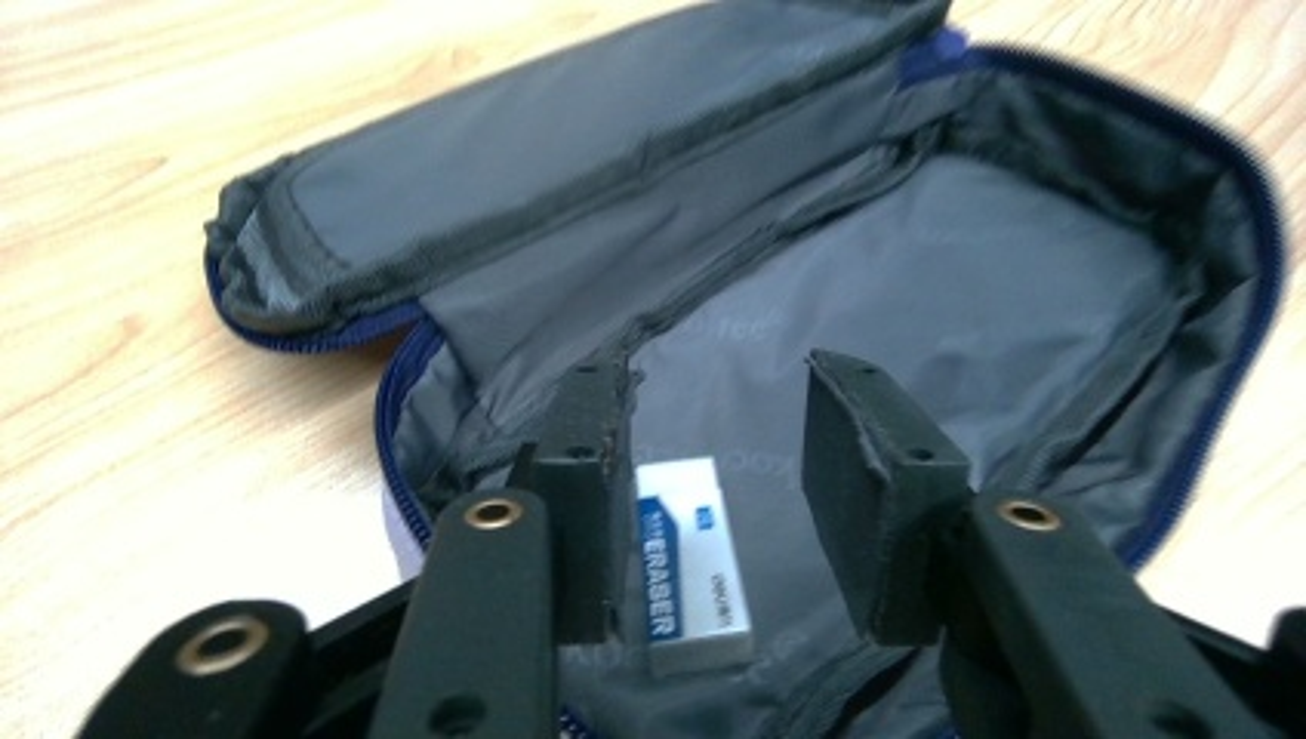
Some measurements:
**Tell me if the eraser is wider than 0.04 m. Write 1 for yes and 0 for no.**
0

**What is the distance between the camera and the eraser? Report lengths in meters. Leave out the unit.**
0.134

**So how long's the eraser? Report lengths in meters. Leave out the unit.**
0.041

